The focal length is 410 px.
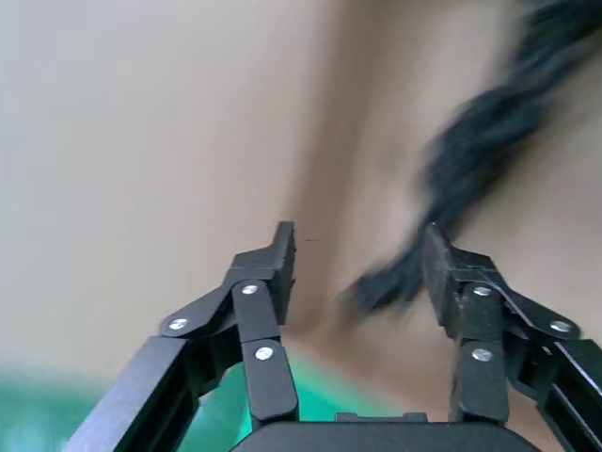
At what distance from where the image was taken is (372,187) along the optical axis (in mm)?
239

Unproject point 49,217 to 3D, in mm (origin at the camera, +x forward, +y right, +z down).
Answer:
(306, -178, -6)

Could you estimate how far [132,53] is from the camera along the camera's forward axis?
10.99 inches

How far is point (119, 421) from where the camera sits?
79mm

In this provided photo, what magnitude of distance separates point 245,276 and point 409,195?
0.132 m

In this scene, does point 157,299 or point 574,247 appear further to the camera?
point 157,299

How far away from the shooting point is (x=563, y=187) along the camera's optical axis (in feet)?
0.632

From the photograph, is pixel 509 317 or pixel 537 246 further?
pixel 537 246

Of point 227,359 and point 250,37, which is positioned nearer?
point 227,359

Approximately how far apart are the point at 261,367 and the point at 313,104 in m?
0.187

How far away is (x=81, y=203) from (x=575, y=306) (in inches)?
12.20

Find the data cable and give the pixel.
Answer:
[492,123]

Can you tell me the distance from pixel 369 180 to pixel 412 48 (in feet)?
0.253

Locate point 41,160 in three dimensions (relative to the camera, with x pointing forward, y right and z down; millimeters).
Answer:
(307, -184, -46)

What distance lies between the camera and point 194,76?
0.266 m

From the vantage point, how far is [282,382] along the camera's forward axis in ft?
0.275

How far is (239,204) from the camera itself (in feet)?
0.870

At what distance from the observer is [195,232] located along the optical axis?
27.2 cm
